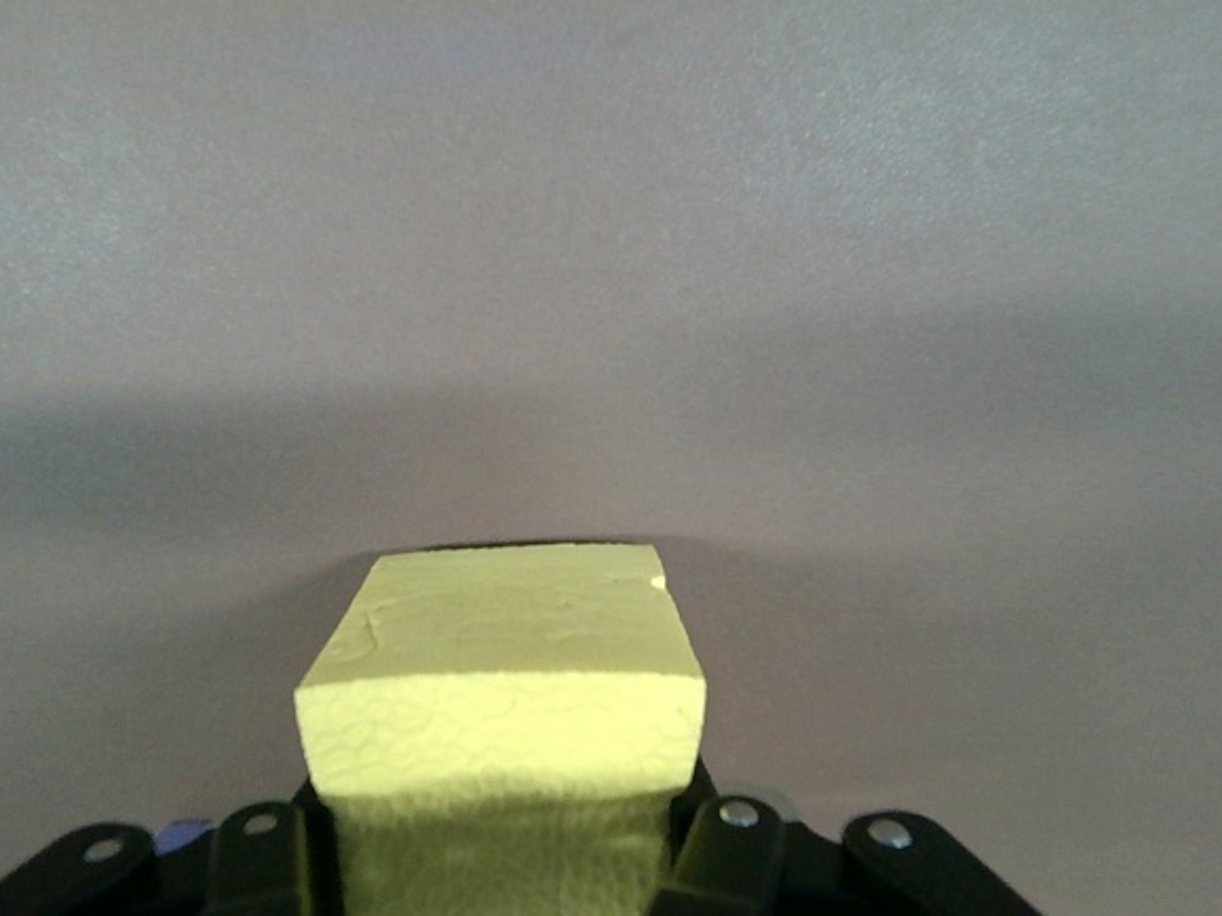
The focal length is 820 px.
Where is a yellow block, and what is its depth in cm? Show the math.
Position in the image: (499, 708)
Opposite edges: (302, 742), (697, 742)
Apparent span = 697 − 302 = 395 px
Real span ≈ 5.7 cm
Distance = focal length × real span ÷ apparent span = 820 × 5.7 ÷ 395 = 11.8 cm
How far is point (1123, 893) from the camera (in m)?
0.21
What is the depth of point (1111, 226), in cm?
17.6
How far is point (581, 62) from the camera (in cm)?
16.8
